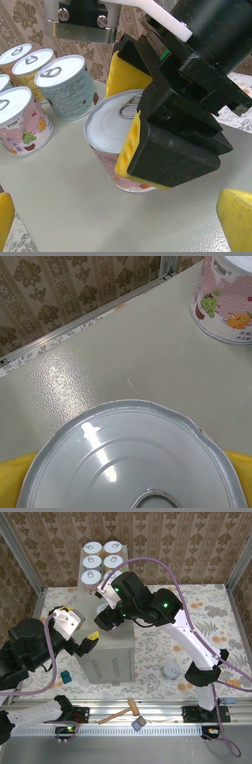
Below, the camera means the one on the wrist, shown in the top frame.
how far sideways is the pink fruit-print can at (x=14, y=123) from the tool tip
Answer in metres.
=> 0.114 left
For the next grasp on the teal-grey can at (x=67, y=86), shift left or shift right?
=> left
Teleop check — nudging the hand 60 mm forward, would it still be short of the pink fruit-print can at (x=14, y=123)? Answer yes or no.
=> yes
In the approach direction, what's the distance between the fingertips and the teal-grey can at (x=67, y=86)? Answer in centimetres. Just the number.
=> 18.4
